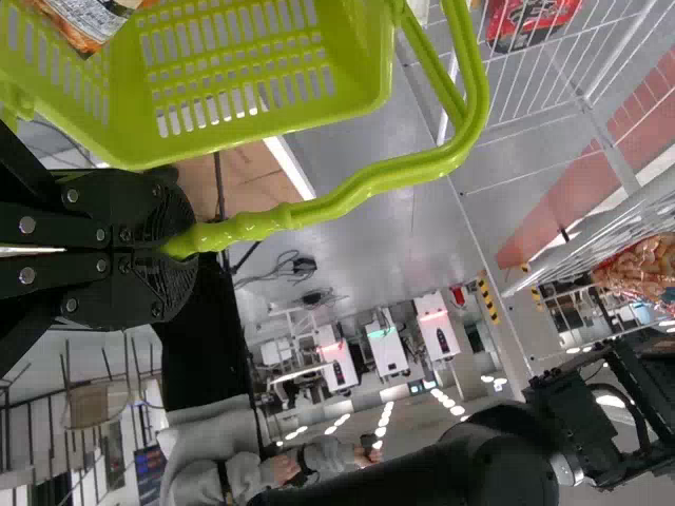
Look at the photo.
(1) Which lies at a shorter distance from the camera: point [37, 64] or point [150, 19]?
Solution: point [37, 64]
(2) Tell me how far into the scene point [481, 441] sits, measured from the camera. (Unit: cm) Roughly is fine.
Solution: 32
(3) How far does the camera sit from point [500, 414], in cm? Roughly is fine.
Solution: 36
(4) Point [187, 314] and point [52, 101]: which one is nearer to the camera?
Solution: point [52, 101]
(5) Given 60cm, is point [171, 102] nearer the camera than that? True or false?
Solution: True
(6) Tell me how far it is between point [37, 64] and point [500, 414]. (Unit: cm) Roughly is fine.
Solution: 44
(7) Based on this photo, what's the distance between point [150, 19] and point [481, 441], in cm? Roughly is fine.
Solution: 44
